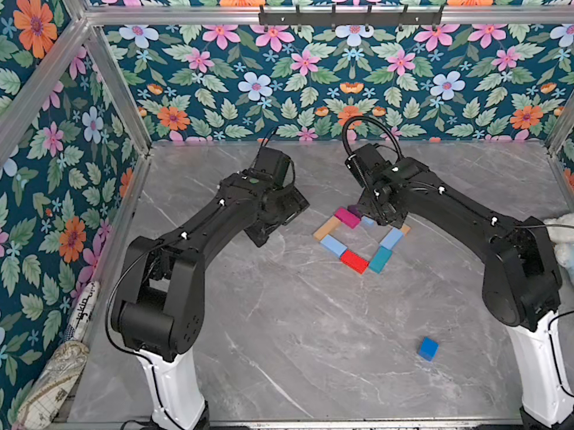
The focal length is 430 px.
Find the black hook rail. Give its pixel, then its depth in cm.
(369, 17), 93.4 cm
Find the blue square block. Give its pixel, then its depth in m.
(428, 350), 0.851 m
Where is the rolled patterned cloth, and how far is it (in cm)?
(47, 399), 77.9 cm
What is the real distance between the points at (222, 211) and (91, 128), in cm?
60.6
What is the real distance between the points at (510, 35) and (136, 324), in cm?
97.3
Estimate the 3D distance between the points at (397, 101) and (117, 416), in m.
0.94
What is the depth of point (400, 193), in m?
0.69
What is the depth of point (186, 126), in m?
1.22
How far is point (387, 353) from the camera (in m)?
0.86
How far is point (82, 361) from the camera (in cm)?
84.8
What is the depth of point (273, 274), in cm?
97.4
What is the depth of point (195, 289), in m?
0.51
